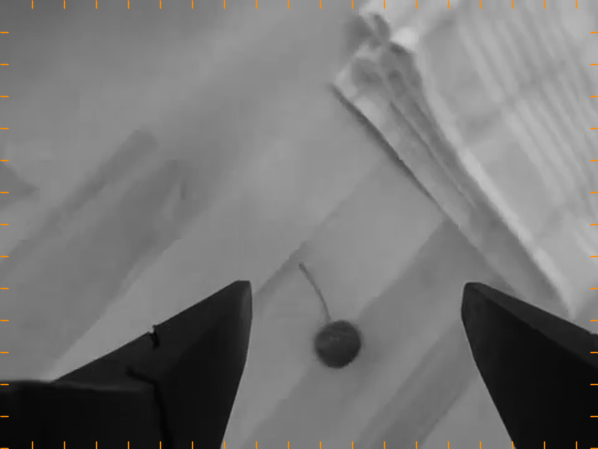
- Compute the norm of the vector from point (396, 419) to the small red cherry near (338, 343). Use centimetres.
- 5.8 cm
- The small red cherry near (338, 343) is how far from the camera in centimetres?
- 20.3 cm
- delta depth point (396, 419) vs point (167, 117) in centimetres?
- 3.4 cm
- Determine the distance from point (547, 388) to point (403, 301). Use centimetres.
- 14.0 cm
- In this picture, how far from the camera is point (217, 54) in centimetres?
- 18.3 cm
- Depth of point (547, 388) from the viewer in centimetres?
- 7.0 cm
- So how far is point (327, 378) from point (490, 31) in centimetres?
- 18.6 cm
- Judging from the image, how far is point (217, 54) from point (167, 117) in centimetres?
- 3.6 cm
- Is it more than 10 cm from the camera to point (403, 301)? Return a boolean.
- True
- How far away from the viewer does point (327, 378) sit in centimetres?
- 20.6 cm
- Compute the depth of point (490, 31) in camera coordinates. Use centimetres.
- 18.1 cm
